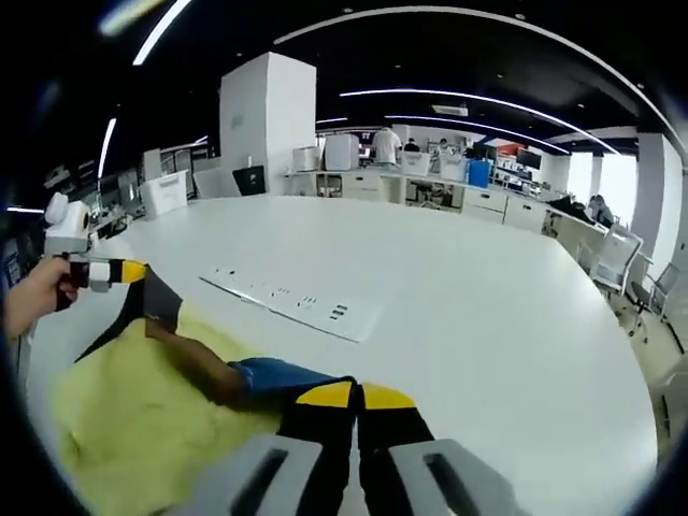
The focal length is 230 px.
Which is nearer in depth, the point at (435, 201) or the point at (399, 181)?

point at (399, 181)

Which is nearer in depth, the point at (240, 162) or the point at (452, 172)?

point at (452, 172)

Which is nearer in depth, the point at (195, 212) or the point at (271, 300)?

point at (271, 300)

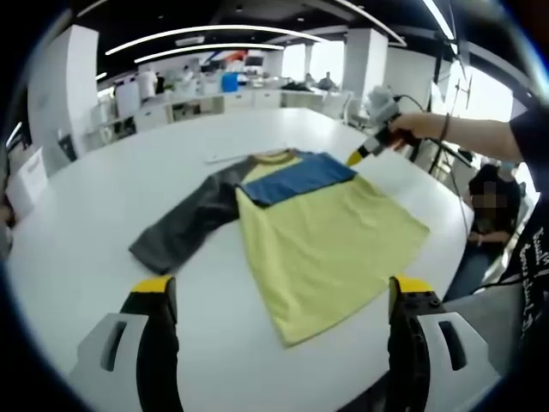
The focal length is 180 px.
Which is nearer in depth, the point at (154, 240) or the point at (303, 208)?

point at (154, 240)

Which is nearer in depth, the point at (255, 343) or the point at (261, 276)?

point at (255, 343)

Which is nearer in depth, the point at (303, 334) or the point at (345, 70)?

point at (303, 334)

